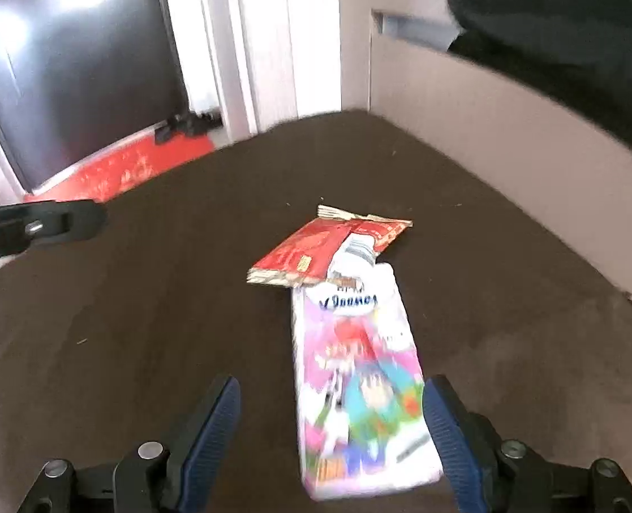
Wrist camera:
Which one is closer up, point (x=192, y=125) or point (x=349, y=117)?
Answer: That's point (x=349, y=117).
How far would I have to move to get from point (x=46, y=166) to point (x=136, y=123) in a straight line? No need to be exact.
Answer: Around 0.5 m.
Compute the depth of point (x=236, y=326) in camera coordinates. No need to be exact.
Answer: 0.2 m.
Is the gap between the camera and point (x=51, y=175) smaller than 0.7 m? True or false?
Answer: False.
